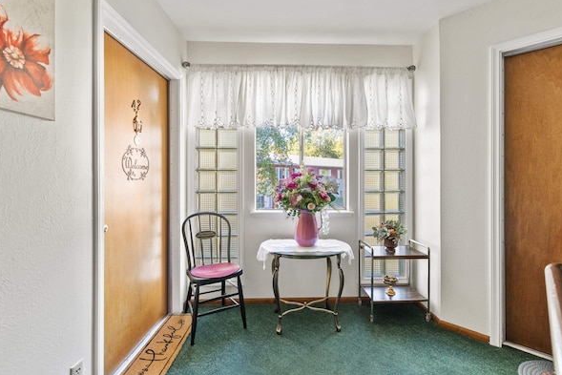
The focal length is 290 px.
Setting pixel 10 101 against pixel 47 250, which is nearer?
pixel 10 101

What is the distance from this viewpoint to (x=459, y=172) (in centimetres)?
232

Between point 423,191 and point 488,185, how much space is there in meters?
0.57

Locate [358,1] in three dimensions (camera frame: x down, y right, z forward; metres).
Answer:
(-1.39, 0.58, 2.15)

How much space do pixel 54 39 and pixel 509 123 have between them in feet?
9.11

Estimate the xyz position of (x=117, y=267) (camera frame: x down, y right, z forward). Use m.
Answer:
(0.51, -1.04, 1.88)

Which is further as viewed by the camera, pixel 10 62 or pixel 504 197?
pixel 504 197

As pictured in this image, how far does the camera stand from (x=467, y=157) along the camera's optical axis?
7.46ft

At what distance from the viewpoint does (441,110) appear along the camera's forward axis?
2.38 m

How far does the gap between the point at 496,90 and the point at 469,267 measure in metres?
1.36

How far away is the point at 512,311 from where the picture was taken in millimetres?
2164

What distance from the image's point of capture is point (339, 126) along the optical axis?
2.77 m

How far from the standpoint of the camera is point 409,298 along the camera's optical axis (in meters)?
2.59

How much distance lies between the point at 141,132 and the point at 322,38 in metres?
1.81

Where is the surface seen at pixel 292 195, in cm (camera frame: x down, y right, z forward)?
(6, 10, 249)

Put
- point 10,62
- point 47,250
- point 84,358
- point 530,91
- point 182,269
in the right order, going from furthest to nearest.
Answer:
point 182,269 > point 530,91 > point 84,358 > point 47,250 > point 10,62

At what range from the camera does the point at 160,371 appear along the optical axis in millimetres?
1916

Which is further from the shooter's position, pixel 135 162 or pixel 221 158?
pixel 221 158

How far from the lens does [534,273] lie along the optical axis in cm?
205

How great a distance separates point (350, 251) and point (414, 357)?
0.85 m

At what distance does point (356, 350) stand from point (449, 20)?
2682 mm

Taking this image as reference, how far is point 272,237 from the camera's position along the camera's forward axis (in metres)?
2.88

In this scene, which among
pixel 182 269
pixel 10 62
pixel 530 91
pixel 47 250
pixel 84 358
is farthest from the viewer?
pixel 182 269
